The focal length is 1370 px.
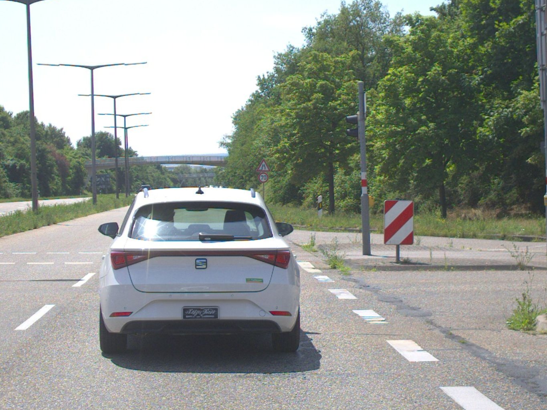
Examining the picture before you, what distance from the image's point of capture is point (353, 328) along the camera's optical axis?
1414 cm

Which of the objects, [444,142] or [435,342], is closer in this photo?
[435,342]

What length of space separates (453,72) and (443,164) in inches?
136

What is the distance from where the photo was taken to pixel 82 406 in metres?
9.31

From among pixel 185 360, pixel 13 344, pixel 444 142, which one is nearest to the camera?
pixel 185 360

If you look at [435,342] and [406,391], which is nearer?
[406,391]

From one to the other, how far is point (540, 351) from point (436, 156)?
39.9 meters

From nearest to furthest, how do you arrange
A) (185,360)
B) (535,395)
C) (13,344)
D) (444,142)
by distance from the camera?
(535,395) < (185,360) < (13,344) < (444,142)

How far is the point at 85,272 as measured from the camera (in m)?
22.8

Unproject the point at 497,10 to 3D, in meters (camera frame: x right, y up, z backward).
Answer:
(7.79, 6.72, -47.98)

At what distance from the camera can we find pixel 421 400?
949cm

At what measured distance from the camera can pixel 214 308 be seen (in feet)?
35.2

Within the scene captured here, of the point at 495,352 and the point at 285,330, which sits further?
the point at 495,352

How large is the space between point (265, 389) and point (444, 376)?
1.49 m

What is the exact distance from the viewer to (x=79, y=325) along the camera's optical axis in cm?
1440

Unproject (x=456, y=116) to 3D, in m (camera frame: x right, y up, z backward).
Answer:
(6.47, 3.10, -48.69)

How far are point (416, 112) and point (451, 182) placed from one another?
2.80 m

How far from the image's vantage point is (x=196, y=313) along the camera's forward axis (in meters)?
10.7

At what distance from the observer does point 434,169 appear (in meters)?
49.8

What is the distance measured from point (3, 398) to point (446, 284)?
1137 centimetres

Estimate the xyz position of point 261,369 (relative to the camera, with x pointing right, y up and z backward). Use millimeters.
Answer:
(-93, -1315, -11028)

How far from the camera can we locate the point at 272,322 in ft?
35.3

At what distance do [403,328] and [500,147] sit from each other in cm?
3577
